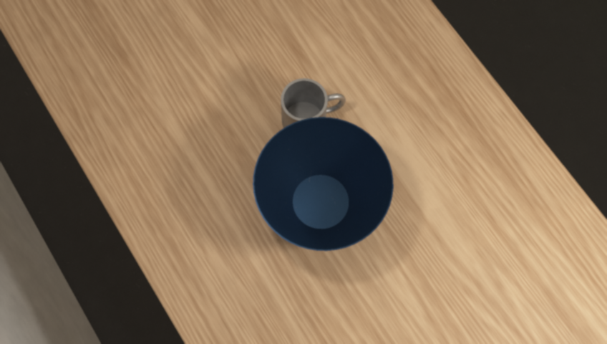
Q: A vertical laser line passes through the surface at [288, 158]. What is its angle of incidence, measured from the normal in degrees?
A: 59°.
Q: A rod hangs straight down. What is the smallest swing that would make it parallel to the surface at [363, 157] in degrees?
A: 29°.
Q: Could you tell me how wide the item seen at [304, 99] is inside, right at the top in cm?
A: 6.5 centimeters.
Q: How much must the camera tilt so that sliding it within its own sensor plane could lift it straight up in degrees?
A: 71°.
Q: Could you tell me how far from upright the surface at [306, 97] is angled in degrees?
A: 0°.
